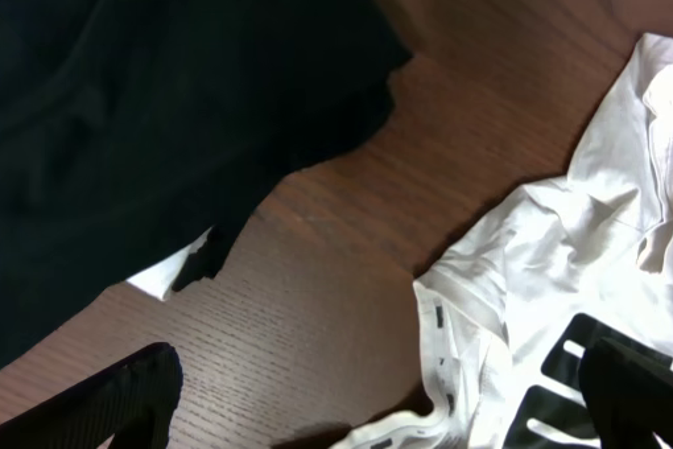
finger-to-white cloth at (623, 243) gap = 10 in.
